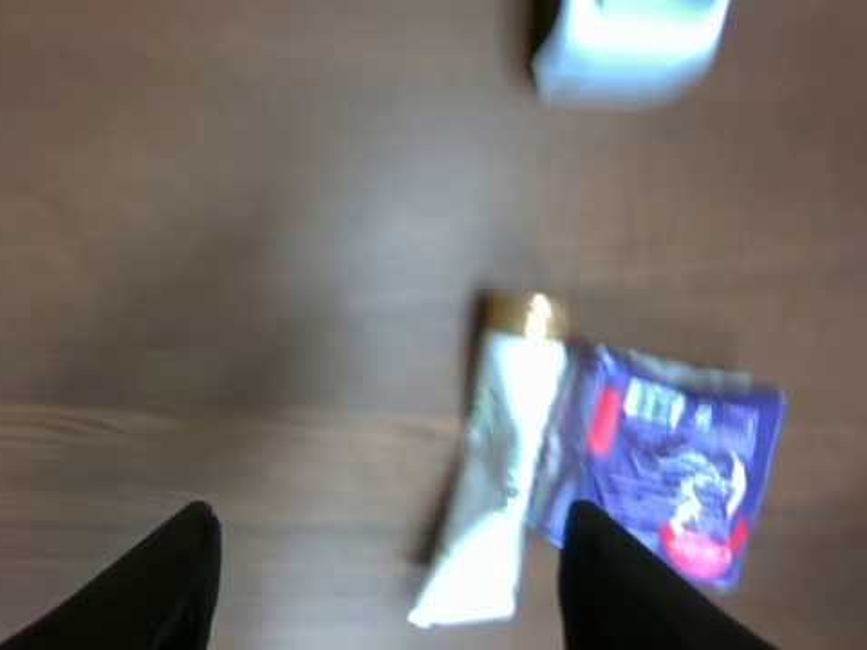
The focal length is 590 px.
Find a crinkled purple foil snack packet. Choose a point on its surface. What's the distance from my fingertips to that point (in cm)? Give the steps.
Where the fingertips would meet: at (375, 535), depth ≈ 9.5 cm
Crinkled purple foil snack packet: at (663, 436), depth ≈ 33.6 cm
Ahead = object depth - fingertip depth = 33.6 - 9.5 = 24.1 cm
Right of the fingertips ≈ 16.3 cm
Down from the fingertips ≈ 2.9 cm
Distance = sqrt(ahead^2 + right^2 + down^2) = sqrt(24.1^2 + 16.3^2 + 2.9^2) = 29.2 cm
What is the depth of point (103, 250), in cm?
34.4
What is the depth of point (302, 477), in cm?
37.2
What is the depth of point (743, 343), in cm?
40.0
